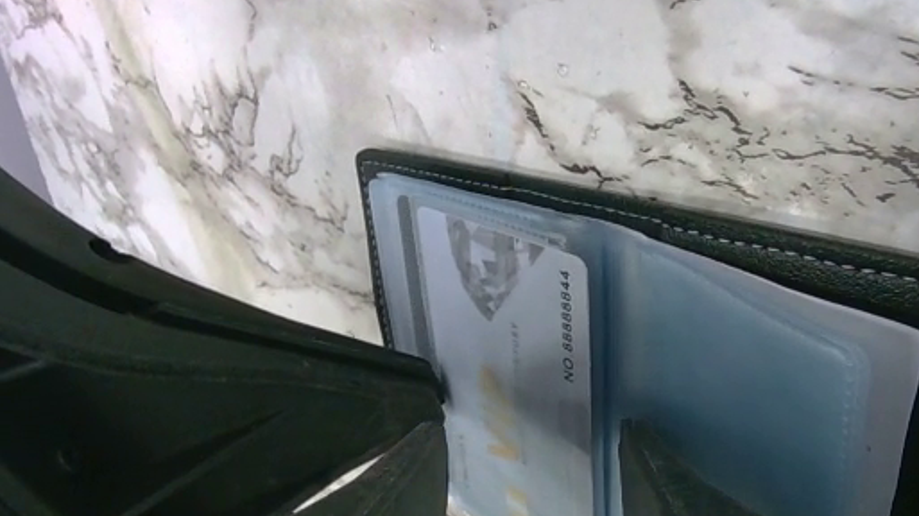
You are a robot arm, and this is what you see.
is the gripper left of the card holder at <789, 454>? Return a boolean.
true
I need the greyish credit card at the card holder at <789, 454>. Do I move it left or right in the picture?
right
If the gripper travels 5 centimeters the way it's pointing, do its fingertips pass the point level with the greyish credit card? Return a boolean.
true
